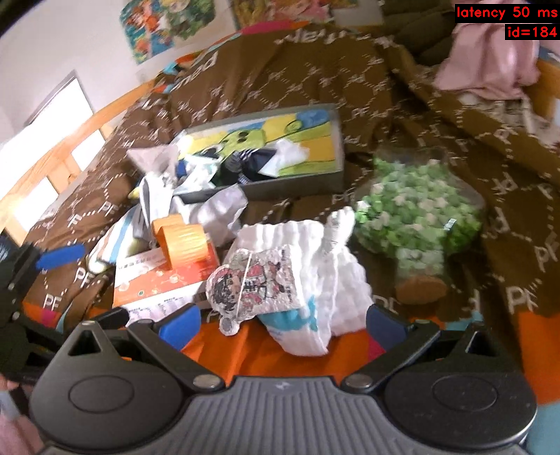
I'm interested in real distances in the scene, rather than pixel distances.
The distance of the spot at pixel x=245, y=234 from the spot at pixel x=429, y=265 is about 0.176 metres.
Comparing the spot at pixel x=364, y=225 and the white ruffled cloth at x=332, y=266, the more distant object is the spot at pixel x=364, y=225.
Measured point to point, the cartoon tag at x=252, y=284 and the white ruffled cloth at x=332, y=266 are 0.070 metres apart.
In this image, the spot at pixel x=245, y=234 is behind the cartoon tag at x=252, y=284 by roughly 0.036 metres.
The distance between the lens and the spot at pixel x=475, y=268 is 0.198 metres.
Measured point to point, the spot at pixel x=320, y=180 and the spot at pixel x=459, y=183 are 0.176 metres apart.
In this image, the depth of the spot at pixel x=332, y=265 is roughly 0.213 metres.
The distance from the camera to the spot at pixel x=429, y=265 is 0.196 metres.
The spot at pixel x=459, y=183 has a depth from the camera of 0.212 metres.
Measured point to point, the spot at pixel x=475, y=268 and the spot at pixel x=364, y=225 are 0.123 metres apart.
